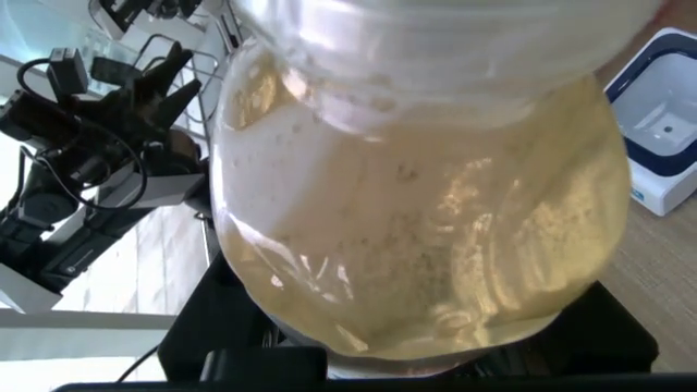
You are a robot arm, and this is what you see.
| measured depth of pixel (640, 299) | 29 cm |
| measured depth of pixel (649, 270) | 30 cm |
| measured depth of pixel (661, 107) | 27 cm |
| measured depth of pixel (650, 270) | 29 cm |
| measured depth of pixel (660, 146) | 27 cm |
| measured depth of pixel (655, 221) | 30 cm |
